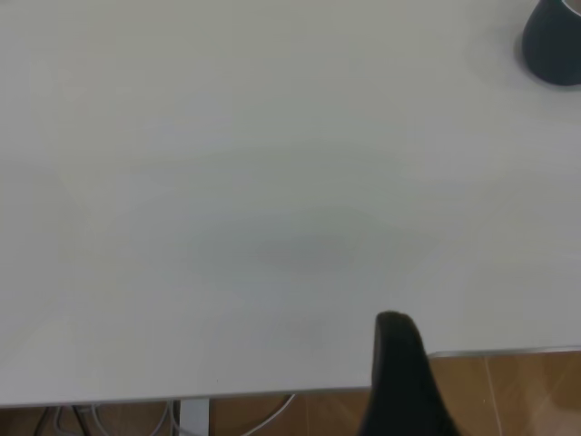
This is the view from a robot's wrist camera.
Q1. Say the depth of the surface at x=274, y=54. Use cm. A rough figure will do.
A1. Roughly 56 centimetres.

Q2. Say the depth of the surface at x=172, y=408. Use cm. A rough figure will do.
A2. Roughly 114 centimetres.

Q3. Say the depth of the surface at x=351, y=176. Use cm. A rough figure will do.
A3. Roughly 50 centimetres.

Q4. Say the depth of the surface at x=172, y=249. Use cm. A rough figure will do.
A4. Roughly 47 centimetres.

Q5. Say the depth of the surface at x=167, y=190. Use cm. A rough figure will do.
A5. Roughly 49 centimetres.

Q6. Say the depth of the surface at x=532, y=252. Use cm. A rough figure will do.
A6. Roughly 48 centimetres.

